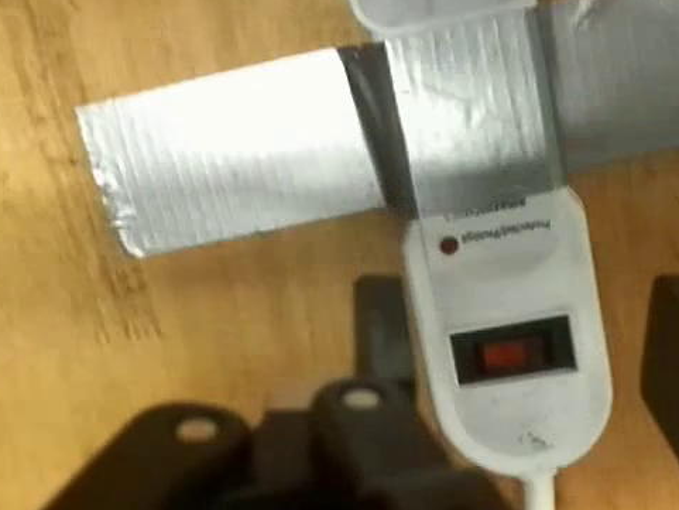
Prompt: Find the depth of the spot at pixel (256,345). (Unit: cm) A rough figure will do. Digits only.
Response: 32

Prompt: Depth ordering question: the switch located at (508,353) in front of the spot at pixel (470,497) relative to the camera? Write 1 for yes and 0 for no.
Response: 0

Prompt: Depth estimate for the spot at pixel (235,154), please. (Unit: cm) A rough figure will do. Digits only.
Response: 31

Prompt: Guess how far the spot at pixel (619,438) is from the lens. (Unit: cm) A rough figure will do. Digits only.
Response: 32

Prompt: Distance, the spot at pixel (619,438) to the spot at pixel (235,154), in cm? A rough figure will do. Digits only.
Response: 15

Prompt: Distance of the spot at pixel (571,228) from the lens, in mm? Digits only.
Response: 275

